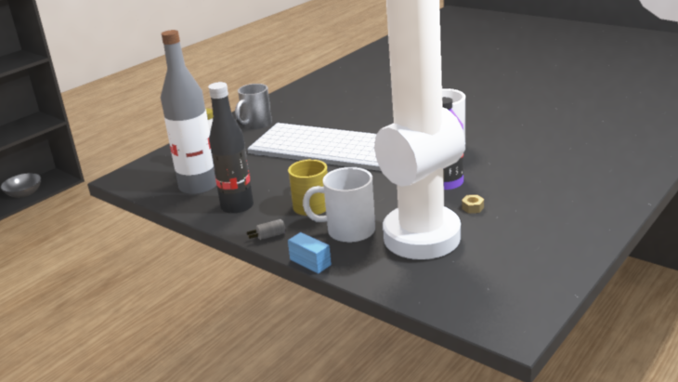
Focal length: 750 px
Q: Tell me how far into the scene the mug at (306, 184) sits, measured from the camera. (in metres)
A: 1.28 meters
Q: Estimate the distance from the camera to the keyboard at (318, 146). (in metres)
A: 1.51 meters
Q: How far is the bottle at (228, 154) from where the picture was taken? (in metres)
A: 1.28 meters
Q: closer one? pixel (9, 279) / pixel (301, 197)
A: Pixel (301, 197)
